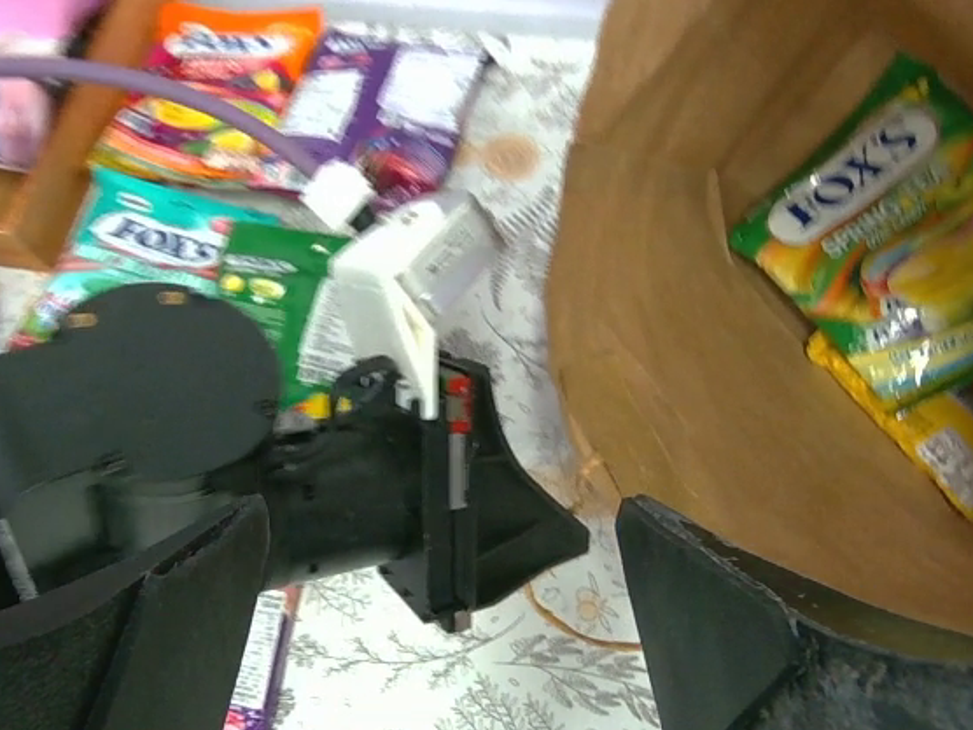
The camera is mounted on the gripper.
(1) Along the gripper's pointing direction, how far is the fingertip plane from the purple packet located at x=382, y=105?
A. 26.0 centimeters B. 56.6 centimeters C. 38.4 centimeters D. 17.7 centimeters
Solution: C.
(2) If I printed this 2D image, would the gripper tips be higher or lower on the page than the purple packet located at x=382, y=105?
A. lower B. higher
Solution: A.
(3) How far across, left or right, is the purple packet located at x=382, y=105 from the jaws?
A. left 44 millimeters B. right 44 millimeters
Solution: A.
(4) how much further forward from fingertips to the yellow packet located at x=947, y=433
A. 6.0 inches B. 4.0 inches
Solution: A.
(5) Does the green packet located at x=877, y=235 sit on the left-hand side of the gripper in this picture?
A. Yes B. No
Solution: B.
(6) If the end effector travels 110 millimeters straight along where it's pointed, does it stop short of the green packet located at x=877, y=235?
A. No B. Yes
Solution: B.
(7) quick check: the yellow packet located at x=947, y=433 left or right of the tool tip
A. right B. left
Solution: A.
